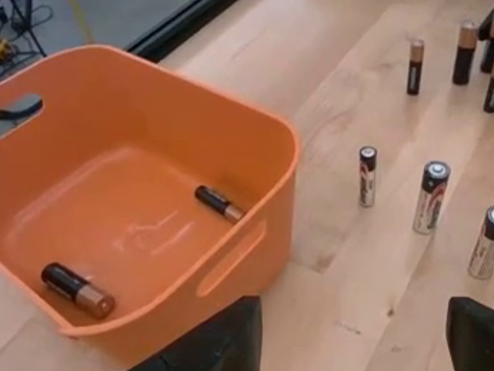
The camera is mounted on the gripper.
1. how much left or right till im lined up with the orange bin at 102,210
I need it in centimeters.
15.8 to the left
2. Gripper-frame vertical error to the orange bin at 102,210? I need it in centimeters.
3.2 down
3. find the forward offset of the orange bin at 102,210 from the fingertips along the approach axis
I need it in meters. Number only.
0.206
